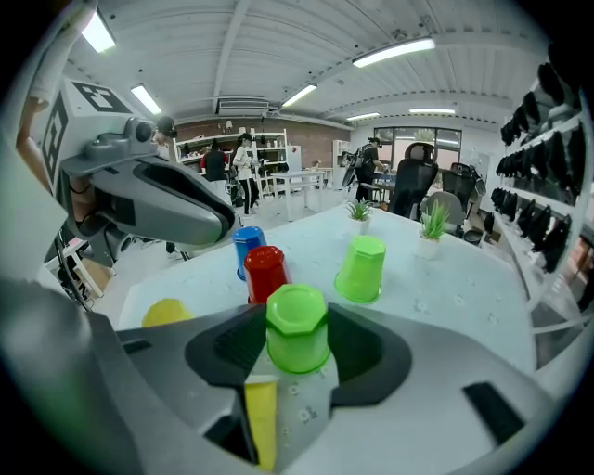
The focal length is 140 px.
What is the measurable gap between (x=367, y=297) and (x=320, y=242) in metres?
0.171

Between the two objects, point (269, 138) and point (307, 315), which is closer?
point (307, 315)

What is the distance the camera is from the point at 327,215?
469mm

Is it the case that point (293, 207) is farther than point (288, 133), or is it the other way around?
point (288, 133)

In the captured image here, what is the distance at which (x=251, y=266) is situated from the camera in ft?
0.472

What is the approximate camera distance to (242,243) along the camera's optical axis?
198 millimetres

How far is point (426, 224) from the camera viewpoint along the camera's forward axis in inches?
9.05

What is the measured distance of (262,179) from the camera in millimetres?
3815

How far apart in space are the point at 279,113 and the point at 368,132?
3.478m

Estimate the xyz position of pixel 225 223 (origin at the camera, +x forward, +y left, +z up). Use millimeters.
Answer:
(93, 51, 8)

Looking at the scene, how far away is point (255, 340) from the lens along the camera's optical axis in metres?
0.077

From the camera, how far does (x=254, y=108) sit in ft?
9.325

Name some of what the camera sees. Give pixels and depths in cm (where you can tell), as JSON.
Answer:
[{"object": "yellow cup", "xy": [168, 313]}, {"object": "red cup", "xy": [266, 273], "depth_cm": 14.2}, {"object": "green cup", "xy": [298, 327], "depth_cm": 8.7}]

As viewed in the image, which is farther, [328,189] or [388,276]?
[328,189]

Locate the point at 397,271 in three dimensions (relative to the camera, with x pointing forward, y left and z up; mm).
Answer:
(217, -183, -66)

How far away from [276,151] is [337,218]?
14.385 ft

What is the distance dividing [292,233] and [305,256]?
108mm

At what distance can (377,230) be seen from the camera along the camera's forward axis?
352mm
